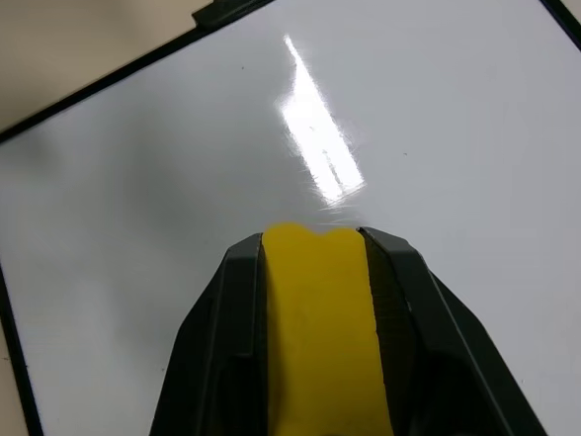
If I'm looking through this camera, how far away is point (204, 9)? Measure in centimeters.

12.6 cm.

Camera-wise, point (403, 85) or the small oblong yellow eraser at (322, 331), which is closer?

The small oblong yellow eraser at (322, 331).

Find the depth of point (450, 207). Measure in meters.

0.118 m.

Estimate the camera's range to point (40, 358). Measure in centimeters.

11.5 cm.

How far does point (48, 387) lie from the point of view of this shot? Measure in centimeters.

11.4 cm.

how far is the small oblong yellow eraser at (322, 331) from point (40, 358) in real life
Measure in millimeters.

91 mm.

